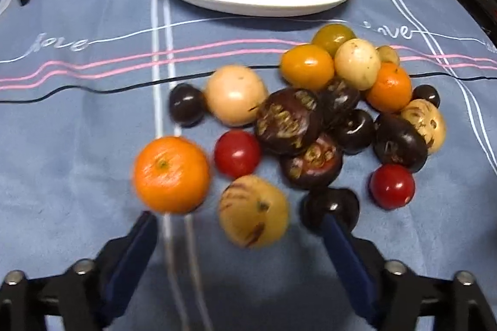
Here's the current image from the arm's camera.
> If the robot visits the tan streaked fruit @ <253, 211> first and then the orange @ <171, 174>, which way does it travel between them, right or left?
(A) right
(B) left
B
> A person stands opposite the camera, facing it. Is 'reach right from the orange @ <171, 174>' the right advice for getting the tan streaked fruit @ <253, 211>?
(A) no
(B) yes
A
